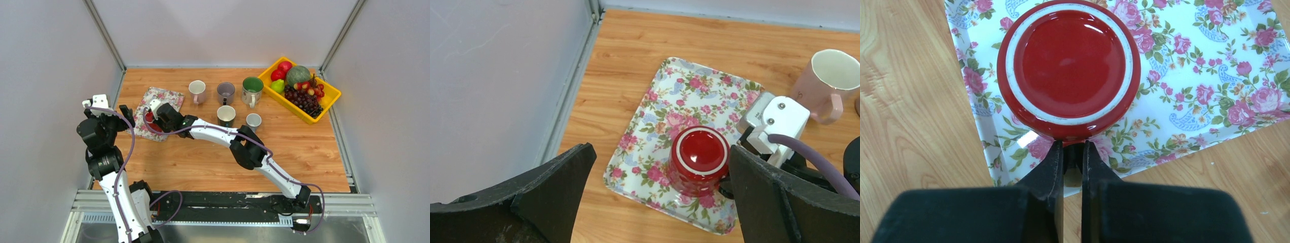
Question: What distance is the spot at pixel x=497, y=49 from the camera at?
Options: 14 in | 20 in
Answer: 14 in

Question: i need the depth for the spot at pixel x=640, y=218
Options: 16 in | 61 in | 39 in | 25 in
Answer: 16 in

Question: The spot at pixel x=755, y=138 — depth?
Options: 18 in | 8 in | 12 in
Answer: 8 in

